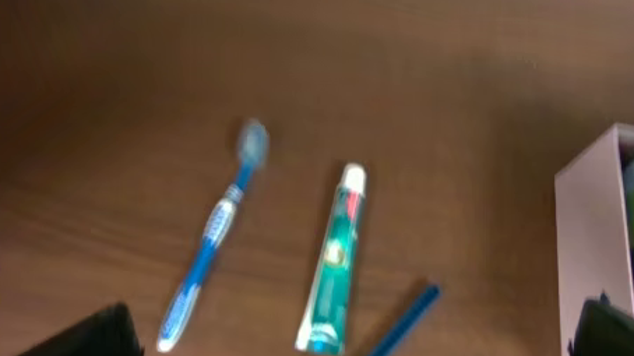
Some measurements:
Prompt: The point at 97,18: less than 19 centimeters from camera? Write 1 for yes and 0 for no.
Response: 0

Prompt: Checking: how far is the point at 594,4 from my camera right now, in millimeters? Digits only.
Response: 482

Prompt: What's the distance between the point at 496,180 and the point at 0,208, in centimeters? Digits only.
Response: 40.9

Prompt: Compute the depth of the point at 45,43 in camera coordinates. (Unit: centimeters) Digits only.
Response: 45.4

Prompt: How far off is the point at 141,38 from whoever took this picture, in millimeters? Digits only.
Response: 457

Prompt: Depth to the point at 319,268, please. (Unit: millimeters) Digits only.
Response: 350

